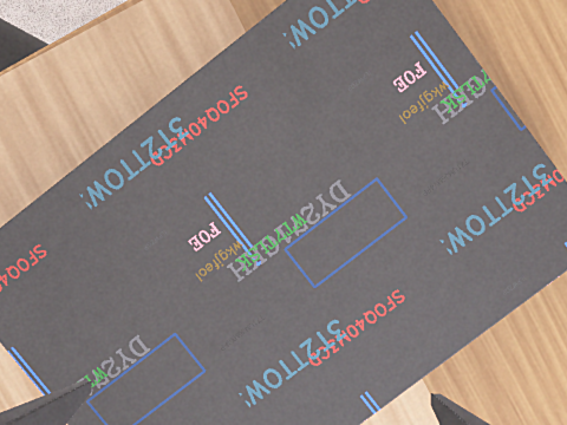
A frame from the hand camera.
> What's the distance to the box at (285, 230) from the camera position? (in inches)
7.7
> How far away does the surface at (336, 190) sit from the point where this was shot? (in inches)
7.6
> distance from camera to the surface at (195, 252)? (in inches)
7.7
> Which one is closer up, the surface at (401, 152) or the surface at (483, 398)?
surface at (401, 152)
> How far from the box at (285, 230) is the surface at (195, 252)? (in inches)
1.4
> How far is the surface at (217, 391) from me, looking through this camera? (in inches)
7.8
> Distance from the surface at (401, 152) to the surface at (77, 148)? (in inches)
5.3
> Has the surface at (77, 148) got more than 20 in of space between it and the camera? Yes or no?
no
